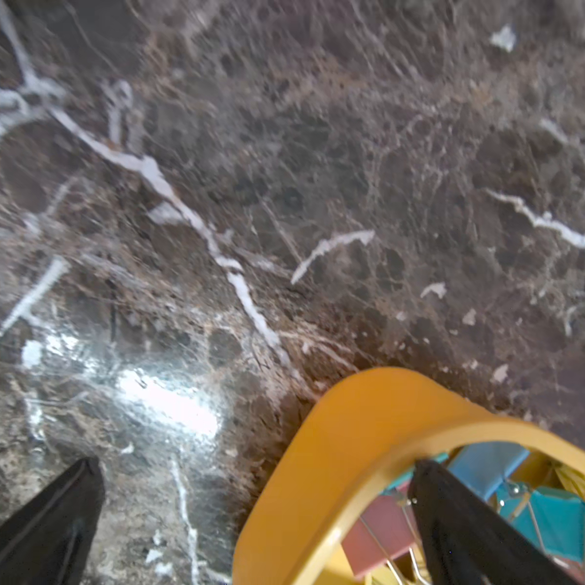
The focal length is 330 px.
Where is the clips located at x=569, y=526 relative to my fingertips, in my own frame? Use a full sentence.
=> I can touch the clips located at x=569, y=526 with my fingertips by moving 14.5 cm right, 7.0 cm down and 2.6 cm forward.
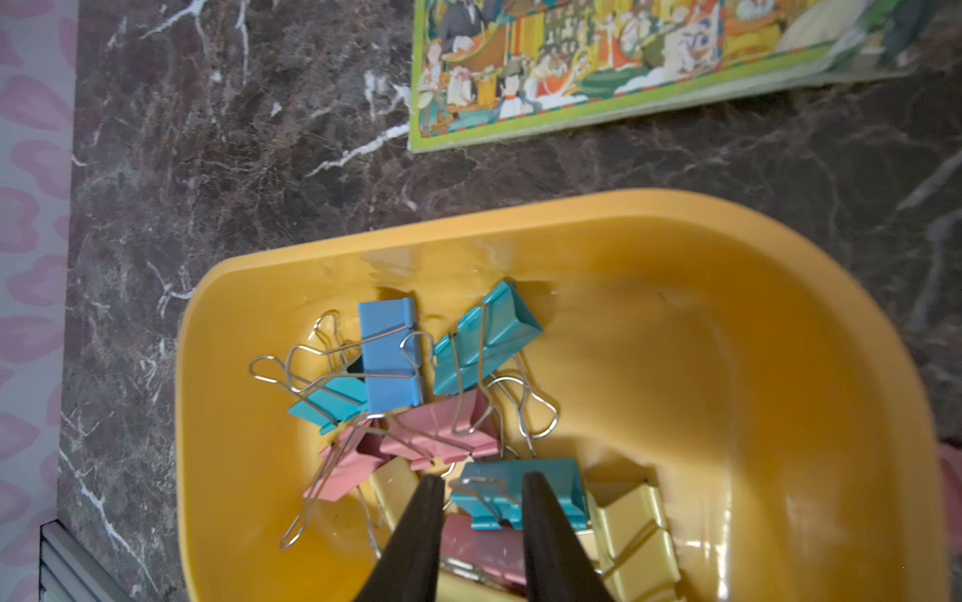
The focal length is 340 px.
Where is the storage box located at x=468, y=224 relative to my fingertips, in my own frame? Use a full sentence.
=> I can touch the storage box located at x=468, y=224 with my fingertips by moving 0.3 cm left, 6.4 cm up and 3.0 cm forward.
